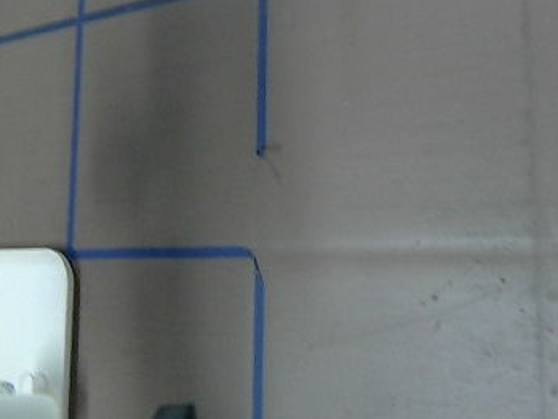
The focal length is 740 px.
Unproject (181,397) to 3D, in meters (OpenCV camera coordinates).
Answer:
(-0.083, 0.162, 0.675)

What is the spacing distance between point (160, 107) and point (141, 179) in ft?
0.23

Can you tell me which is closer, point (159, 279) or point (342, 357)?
point (342, 357)

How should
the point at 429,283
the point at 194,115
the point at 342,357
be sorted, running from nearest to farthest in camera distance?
the point at 429,283 < the point at 342,357 < the point at 194,115

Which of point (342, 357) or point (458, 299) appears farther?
point (342, 357)

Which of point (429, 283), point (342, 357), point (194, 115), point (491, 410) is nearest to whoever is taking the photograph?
point (491, 410)

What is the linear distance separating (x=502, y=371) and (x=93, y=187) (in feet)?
1.45

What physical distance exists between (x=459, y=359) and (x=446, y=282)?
0.05m

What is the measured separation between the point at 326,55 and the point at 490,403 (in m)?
0.29

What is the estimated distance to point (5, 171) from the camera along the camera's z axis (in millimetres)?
848

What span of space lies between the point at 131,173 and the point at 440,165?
0.32 meters

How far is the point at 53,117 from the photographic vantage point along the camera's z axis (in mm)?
805

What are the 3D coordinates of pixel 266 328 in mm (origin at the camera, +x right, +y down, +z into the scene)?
(-10, 97, 623)

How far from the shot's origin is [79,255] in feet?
2.52

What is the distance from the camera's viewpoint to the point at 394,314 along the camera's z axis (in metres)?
0.55

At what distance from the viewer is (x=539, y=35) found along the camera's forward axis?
494 millimetres

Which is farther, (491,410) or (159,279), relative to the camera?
(159,279)

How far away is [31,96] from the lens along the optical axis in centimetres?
83.0

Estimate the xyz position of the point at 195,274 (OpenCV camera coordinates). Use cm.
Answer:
(-7.2, 5.6, 67.3)

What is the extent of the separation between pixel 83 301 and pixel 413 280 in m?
0.36

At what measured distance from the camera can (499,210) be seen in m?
0.51

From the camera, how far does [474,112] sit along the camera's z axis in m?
0.52

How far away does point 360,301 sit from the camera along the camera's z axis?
0.57 m
